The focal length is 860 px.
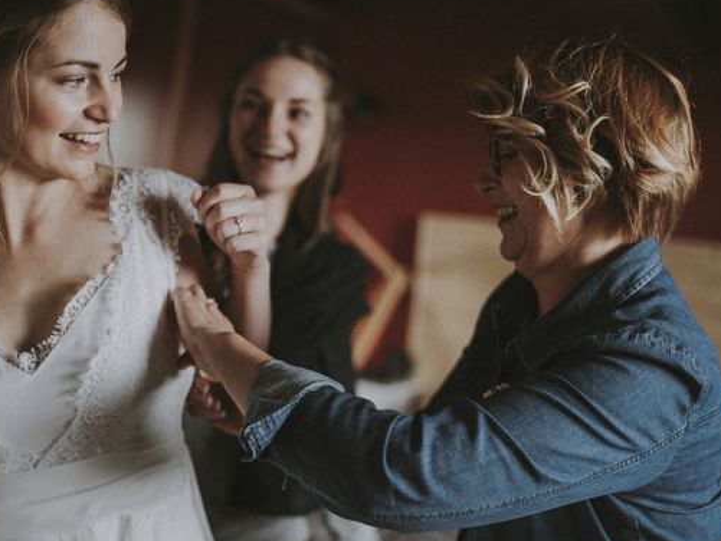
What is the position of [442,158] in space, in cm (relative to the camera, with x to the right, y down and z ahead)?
(51, -69, 537)

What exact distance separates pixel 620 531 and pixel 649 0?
2.59 meters

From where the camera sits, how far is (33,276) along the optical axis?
1.09 m

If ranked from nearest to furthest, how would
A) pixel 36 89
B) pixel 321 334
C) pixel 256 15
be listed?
pixel 36 89 < pixel 321 334 < pixel 256 15

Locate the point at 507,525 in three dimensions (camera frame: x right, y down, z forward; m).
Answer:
(0.20, 0.35, 1.17)

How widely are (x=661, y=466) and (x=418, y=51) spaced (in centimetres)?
467

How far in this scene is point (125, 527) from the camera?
3.55 ft

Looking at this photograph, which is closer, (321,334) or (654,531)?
(654,531)

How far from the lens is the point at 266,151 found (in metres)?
1.68

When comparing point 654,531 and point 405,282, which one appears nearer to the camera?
point 654,531

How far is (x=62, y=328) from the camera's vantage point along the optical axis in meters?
1.04

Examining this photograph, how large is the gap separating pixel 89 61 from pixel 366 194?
15.1 feet

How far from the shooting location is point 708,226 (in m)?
4.80

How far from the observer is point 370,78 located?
5.52 meters

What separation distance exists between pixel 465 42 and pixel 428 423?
15.2ft

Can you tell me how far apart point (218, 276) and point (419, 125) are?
415 cm

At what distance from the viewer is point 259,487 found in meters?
1.51

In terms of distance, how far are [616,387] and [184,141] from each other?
3797mm

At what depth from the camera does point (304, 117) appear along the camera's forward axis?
5.66 feet

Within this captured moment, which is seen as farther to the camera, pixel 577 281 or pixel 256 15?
pixel 256 15

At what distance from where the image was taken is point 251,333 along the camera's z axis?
4.03 feet

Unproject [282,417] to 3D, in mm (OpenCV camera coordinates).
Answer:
(-84, 159, 922)

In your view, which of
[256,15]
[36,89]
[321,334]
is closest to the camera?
[36,89]
